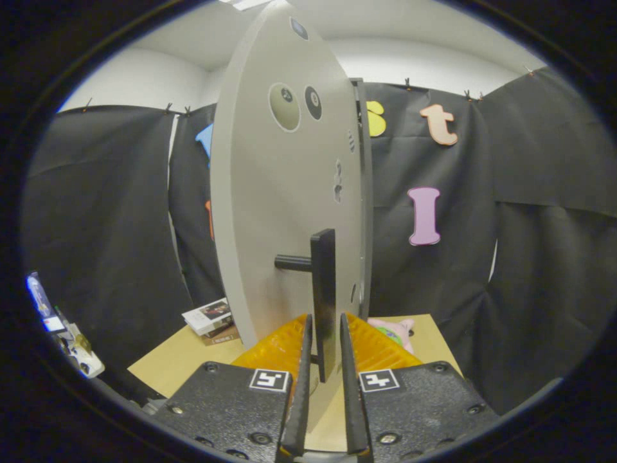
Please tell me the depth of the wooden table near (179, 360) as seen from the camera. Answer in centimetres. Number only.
51.4

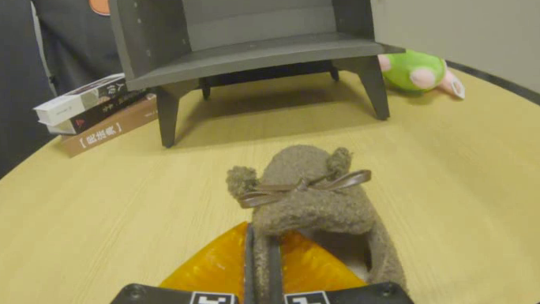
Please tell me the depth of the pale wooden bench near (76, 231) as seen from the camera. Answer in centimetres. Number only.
20.9

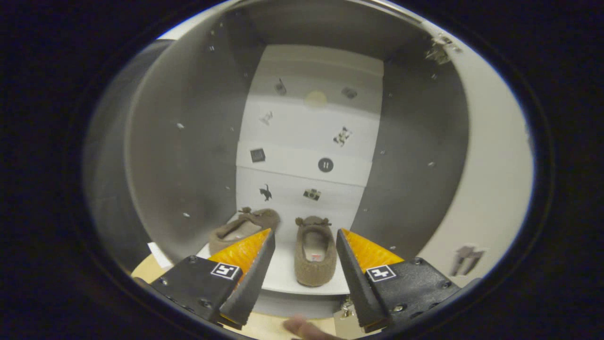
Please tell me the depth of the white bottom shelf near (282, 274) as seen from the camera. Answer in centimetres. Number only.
20.7

